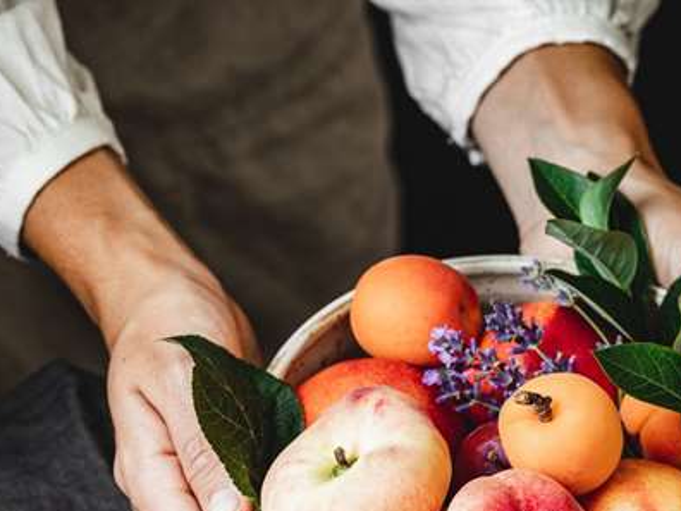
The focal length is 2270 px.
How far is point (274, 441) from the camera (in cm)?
97.9
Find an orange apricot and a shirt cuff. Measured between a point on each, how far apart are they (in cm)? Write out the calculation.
Orange apricot: at (671, 425), depth ≈ 95.6 cm
Shirt cuff: at (521, 47), depth ≈ 120.9 cm
Gap in the image plane ≈ 20.4 cm
Depth gap = 120.9 - 95.6 = 25.3 cm
Straight-line distance = sqrt(gap in the image plane^2 + depth gap^2) = sqrt(20.4^2 + 25.3^2) = 32.5 cm
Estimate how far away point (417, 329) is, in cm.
99.2
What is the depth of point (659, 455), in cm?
96.3
